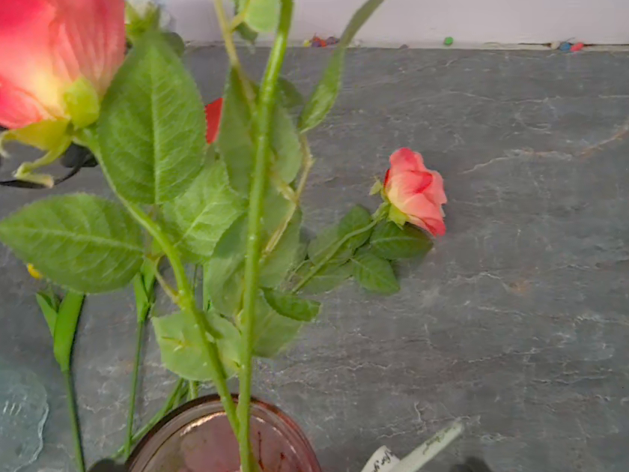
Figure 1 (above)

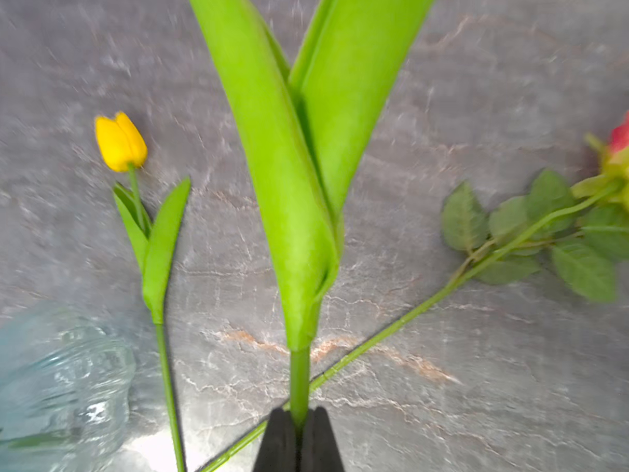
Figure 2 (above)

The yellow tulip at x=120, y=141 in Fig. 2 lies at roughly 11.2 inches from the camera.
